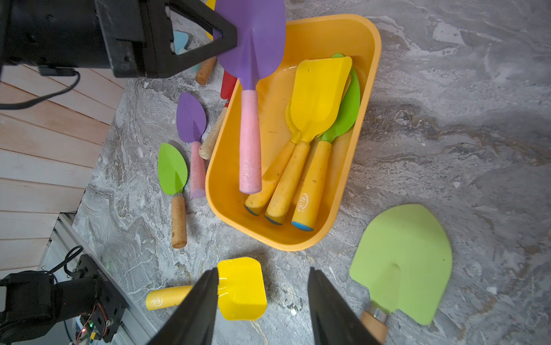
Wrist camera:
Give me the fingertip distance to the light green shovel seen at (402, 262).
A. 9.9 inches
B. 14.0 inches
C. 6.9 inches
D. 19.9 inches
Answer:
C.
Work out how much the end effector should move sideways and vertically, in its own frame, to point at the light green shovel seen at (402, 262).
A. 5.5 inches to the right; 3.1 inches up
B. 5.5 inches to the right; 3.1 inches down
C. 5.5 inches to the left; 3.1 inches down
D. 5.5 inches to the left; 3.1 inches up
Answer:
B.
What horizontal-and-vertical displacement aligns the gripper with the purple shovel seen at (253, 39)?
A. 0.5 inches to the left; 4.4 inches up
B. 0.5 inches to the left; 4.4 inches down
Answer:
A.
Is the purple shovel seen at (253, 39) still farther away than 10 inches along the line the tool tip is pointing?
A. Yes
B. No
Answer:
B.
